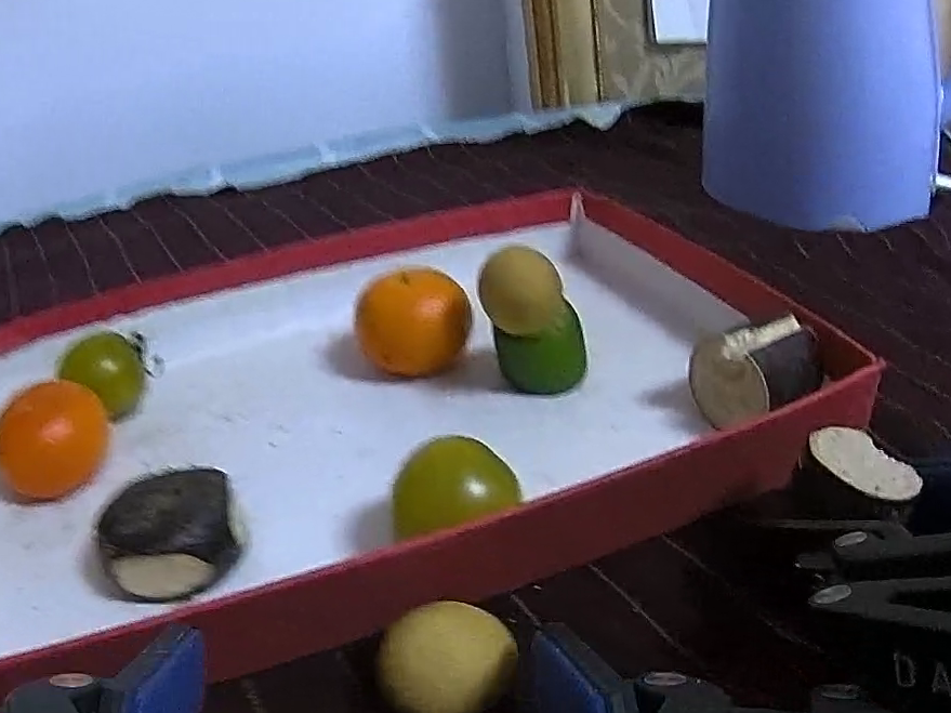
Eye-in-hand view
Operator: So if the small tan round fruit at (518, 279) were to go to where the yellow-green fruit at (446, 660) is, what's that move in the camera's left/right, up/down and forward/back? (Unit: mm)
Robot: 31 mm left, 96 mm down, 87 mm back
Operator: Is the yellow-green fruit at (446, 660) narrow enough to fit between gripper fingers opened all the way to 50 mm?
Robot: Yep
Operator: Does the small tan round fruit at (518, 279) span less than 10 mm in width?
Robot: Nope
